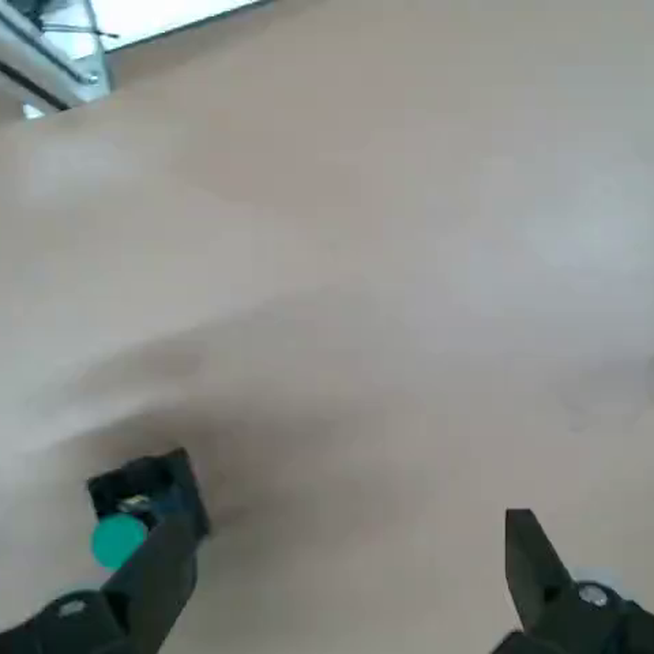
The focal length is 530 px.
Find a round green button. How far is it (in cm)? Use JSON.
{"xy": [120, 532], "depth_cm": 37.4}
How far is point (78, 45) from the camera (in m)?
0.44
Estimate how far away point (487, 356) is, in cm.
43.3
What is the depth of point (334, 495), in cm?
43.7
